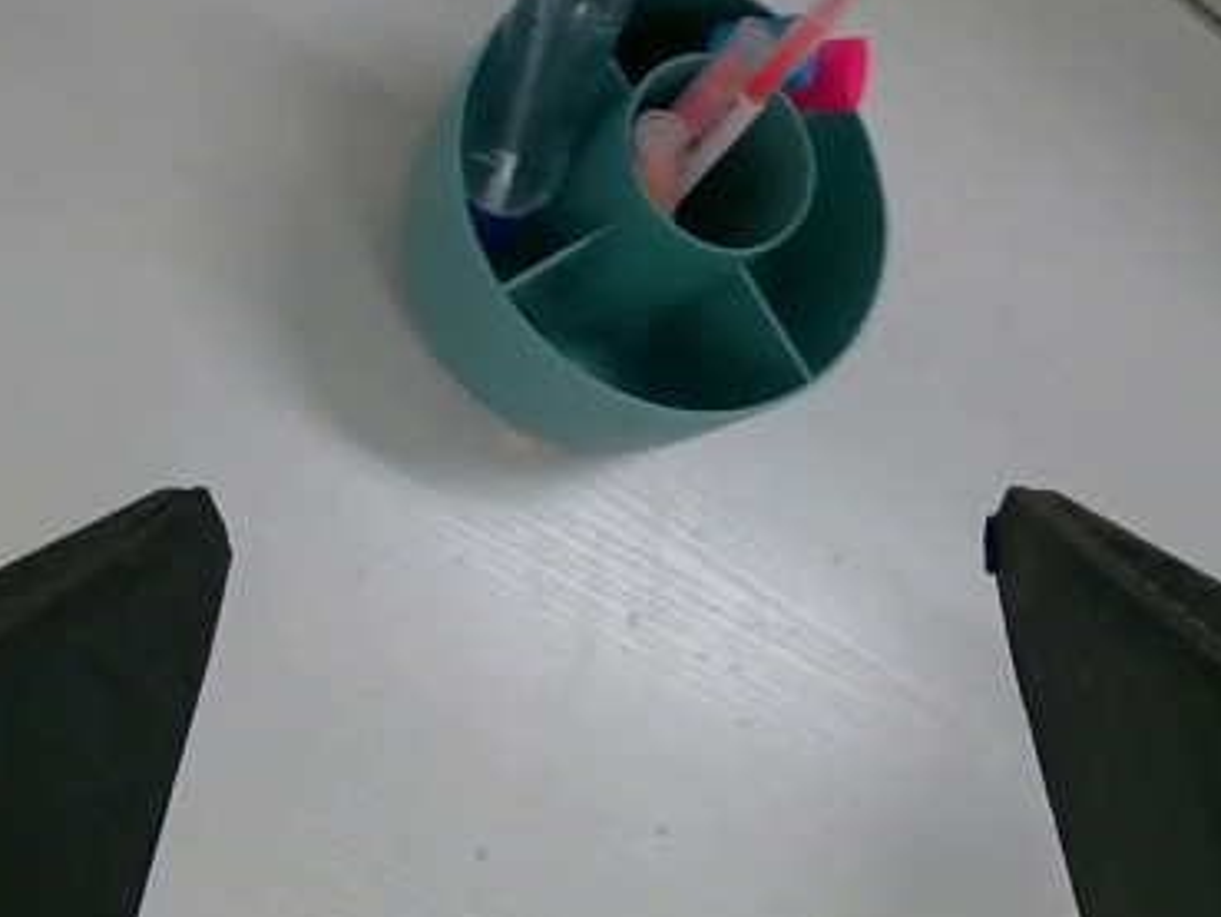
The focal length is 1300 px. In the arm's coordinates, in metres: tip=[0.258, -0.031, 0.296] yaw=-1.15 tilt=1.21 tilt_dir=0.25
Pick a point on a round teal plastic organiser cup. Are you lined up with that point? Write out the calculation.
Round teal plastic organiser cup: pixel (643, 326)
Spot straight below the gripper: (255, 671)
Error right in the image: about 0.111 m
Error up in the image: about 0.114 m
Image right, in the arm's axes = (cos(yaw), sin(yaw)) = (cos(-1.15), sin(-1.15)) = (0.408, -0.913)
Image up, in the arm's axes = (-sin(yaw), cos(yaw)) = (0.913, 0.408)
Move = error right * image right + error up * image up = 0.111 * (0.408, -0.913) + 0.114 * (0.913, 0.408) = (0.149, -0.055) m
New position = tip + move = (0.258, -0.031) + (0.149, -0.055) = (0.407, -0.086) m
Distance to move = sqrt(0.149^2 + (-0.055)^2) = 0.159 m
Lined up (within 0.02 m)? 0.159 >= 0.02, so no
